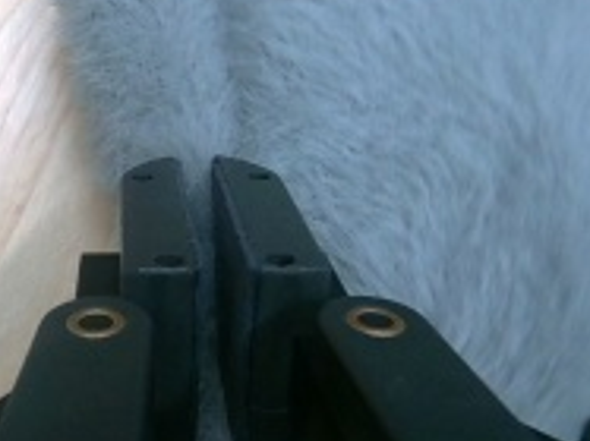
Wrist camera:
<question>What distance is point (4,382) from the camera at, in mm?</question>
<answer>~109 mm.</answer>
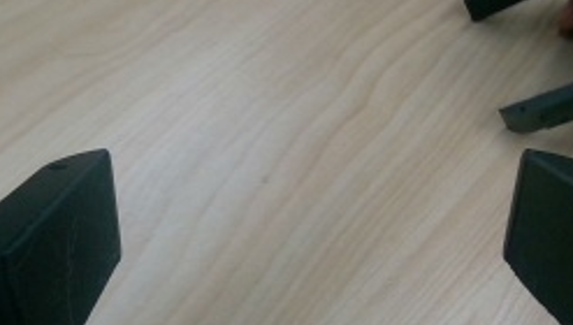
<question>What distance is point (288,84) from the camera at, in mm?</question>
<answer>~276 mm.</answer>
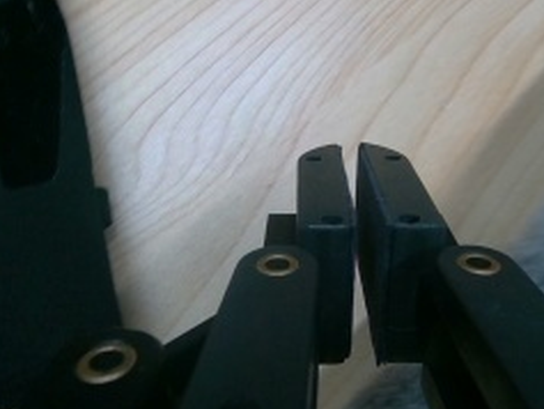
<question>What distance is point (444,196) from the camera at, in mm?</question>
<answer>~145 mm.</answer>
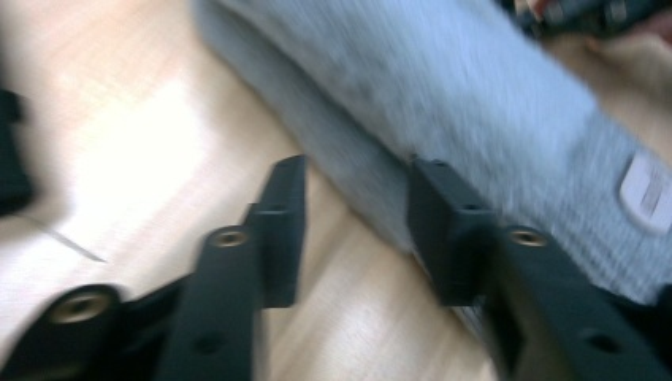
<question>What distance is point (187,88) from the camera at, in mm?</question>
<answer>~155 mm.</answer>
